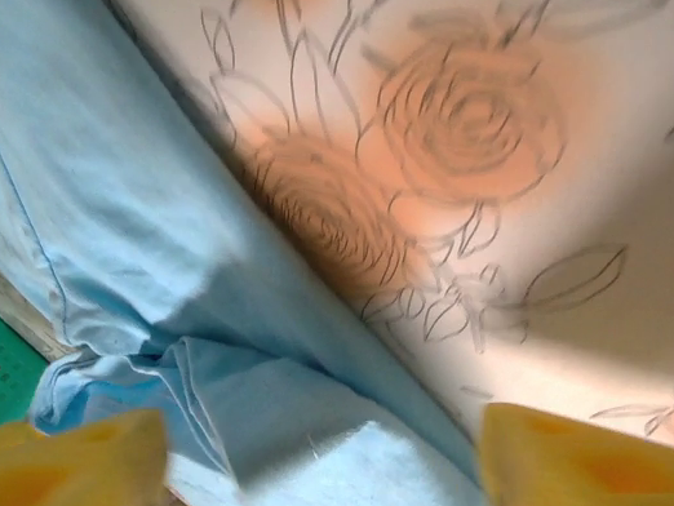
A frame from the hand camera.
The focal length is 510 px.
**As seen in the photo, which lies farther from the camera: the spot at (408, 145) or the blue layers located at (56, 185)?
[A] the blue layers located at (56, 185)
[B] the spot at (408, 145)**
[A] the blue layers located at (56, 185)

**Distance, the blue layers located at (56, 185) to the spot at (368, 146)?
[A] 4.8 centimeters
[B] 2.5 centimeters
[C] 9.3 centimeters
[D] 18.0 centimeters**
[C] 9.3 centimeters

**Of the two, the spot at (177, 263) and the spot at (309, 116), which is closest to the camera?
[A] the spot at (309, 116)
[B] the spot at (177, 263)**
[A] the spot at (309, 116)

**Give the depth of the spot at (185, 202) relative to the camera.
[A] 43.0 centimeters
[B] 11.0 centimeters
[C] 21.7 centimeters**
[B] 11.0 centimeters

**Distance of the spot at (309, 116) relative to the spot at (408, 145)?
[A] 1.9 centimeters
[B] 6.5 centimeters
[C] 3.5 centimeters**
[A] 1.9 centimeters

